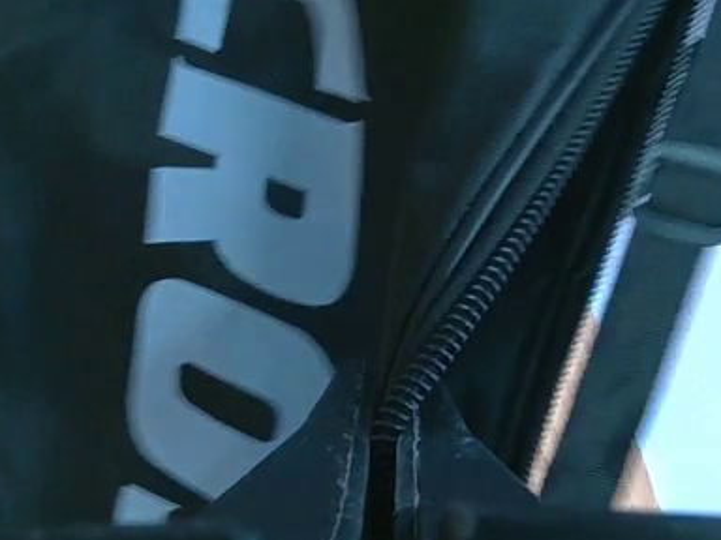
Input: Checking: how far is the point at (406,349) from my camera right now? Roughly is fine.
Output: 11 centimetres
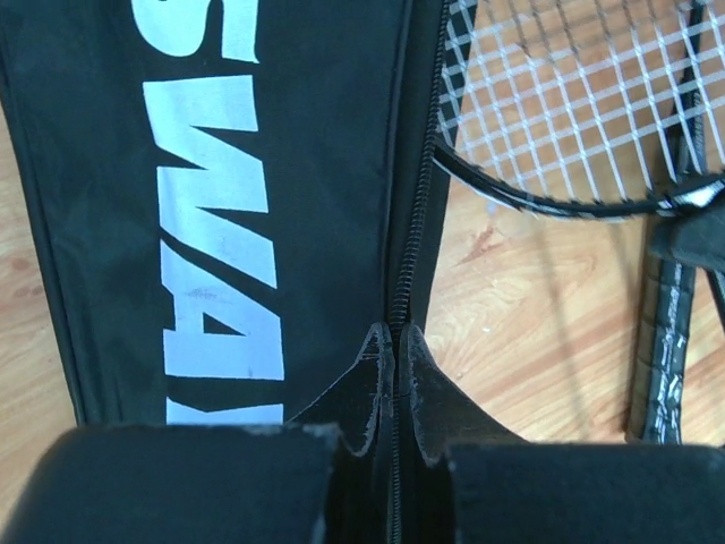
Input: Checking: how far is the point at (258,313) from my camera right now? Roughly is fine.
Output: 21 centimetres
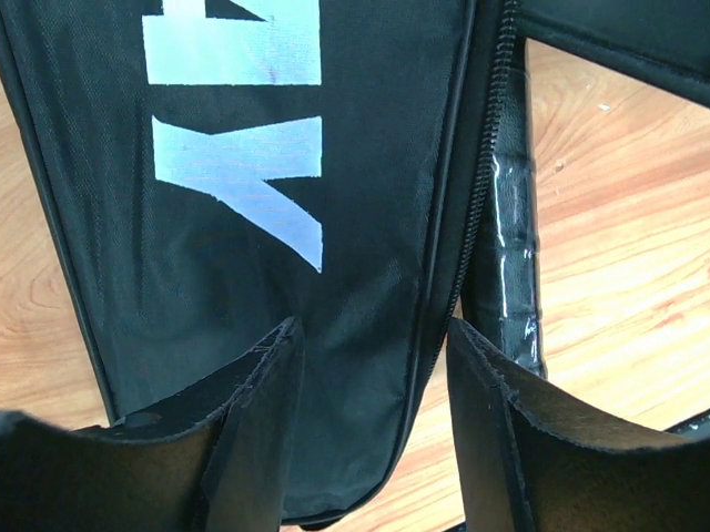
Input: Checking: how far is the point at (647,264) from my camera right now? Roughly is fine.
Output: 20 centimetres
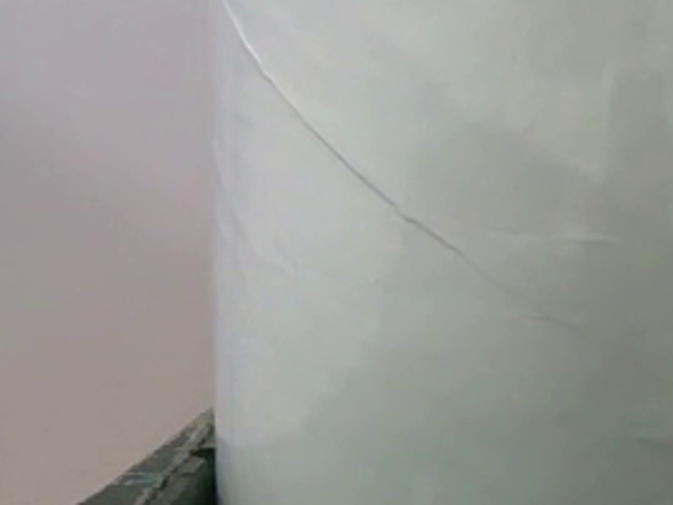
Input: Checking: how far is the point at (561,338) from my camera right now? Roughly is fine.
Output: 8 centimetres
